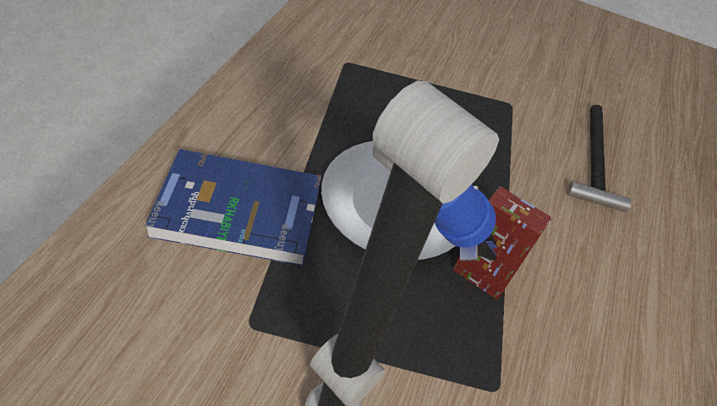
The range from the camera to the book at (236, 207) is 0.91 m.
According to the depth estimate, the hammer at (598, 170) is 1.10 m from the camera.
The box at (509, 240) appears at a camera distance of 0.82 m.
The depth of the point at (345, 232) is 0.92 m.
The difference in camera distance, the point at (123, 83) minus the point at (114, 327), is 1.41 m.
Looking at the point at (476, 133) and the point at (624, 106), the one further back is the point at (624, 106).
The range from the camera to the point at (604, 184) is 1.08 m.
